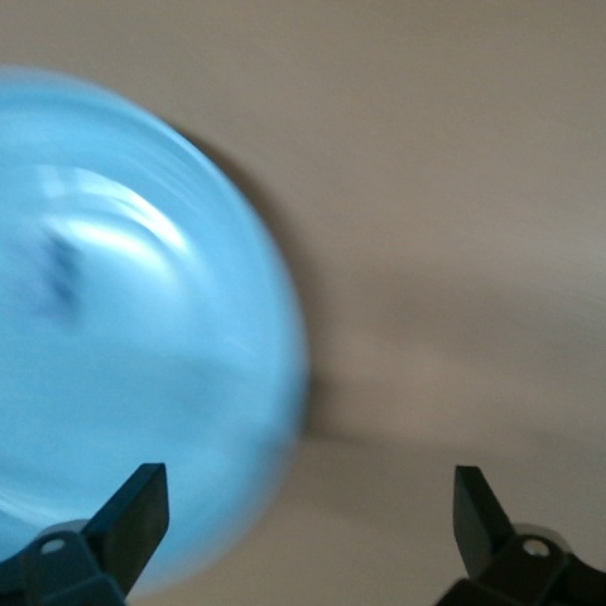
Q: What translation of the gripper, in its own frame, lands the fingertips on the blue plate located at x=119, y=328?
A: 3.1 inches left, 2.0 inches up, 1.5 inches forward
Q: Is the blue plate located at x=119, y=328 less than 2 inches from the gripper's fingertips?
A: no
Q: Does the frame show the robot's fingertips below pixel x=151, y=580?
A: no
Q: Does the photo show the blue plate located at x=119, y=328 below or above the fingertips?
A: above
